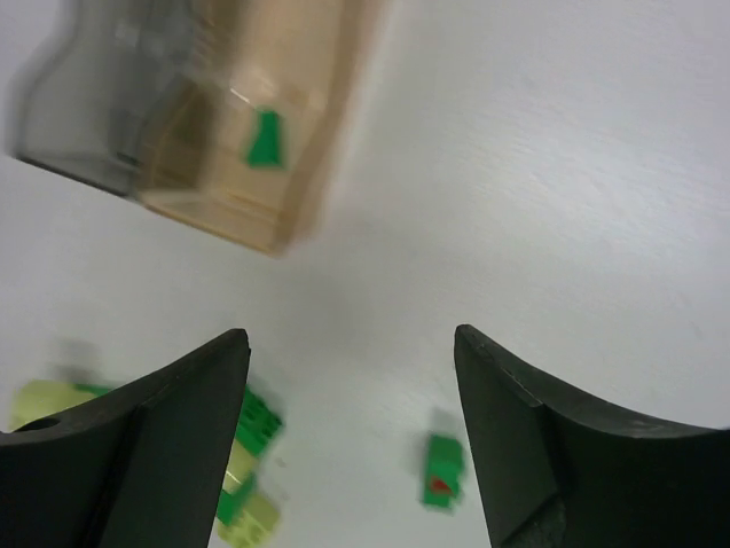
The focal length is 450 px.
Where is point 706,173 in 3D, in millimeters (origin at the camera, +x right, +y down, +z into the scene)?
(177, -52, 232)

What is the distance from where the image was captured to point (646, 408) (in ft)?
0.848

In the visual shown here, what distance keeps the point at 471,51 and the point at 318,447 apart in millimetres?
262

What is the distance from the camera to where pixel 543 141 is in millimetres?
245

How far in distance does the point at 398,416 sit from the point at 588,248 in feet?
0.502

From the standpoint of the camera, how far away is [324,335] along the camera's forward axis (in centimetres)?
29.0

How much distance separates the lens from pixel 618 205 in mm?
243

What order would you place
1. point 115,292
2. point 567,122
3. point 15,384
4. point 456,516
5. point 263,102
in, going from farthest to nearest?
point 15,384
point 115,292
point 456,516
point 263,102
point 567,122

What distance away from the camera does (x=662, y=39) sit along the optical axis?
0.226 meters

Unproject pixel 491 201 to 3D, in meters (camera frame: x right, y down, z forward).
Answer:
(0.071, -0.041, 0.256)

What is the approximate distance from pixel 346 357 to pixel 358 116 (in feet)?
0.482

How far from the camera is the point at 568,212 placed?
24.9 centimetres

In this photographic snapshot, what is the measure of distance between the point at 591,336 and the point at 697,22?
168 millimetres

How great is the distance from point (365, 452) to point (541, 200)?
19.3 centimetres

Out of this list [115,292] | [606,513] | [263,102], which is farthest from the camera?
[115,292]

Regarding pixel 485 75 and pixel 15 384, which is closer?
pixel 485 75

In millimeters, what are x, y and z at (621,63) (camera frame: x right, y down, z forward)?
(132, -108, 231)

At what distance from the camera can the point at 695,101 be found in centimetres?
22.8

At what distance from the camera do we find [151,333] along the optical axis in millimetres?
316

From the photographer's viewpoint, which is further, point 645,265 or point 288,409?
point 288,409

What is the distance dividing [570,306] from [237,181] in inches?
8.31

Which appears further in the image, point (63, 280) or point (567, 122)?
point (63, 280)

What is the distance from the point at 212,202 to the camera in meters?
0.274
